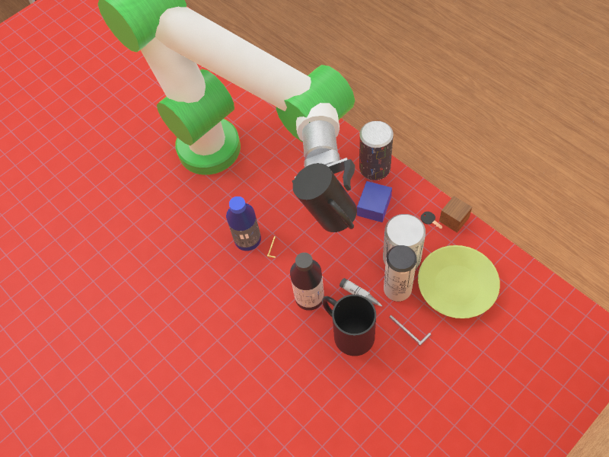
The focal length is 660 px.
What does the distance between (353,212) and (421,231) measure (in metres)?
0.130

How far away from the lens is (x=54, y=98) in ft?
5.144

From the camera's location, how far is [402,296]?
1228 mm

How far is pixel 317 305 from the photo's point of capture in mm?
1247

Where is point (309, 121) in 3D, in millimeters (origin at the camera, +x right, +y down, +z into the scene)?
(9, -199, 1230)

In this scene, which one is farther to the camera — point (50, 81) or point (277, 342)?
point (50, 81)

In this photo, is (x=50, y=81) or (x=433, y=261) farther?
(x=50, y=81)

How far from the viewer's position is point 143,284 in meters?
1.306

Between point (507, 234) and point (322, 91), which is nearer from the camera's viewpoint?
point (322, 91)

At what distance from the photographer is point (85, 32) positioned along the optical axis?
167.2cm

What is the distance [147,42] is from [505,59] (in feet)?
5.926

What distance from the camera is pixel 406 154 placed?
2399 mm

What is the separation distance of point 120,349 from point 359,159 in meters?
0.604

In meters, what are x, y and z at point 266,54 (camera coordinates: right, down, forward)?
(-0.072, -0.324, 1.230)

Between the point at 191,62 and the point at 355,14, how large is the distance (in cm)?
168.3

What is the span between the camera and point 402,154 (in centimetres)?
239.8

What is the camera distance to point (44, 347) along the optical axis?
1.254 meters
